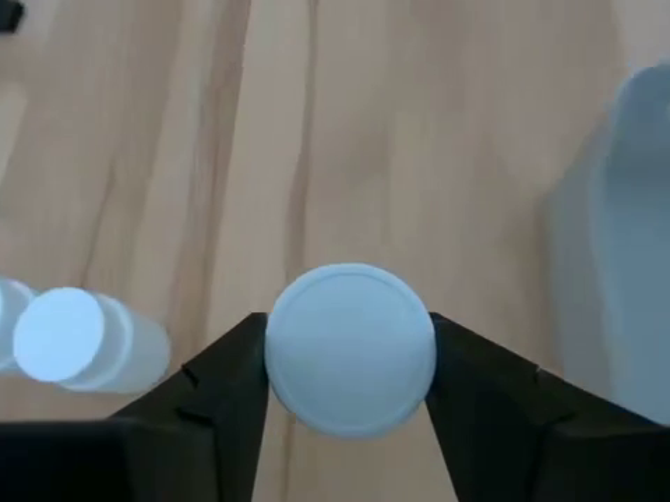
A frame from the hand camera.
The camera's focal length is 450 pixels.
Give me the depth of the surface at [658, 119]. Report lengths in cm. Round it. 20 centimetres.
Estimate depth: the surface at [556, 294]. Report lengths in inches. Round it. 9 inches.
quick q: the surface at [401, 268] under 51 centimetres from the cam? Yes.
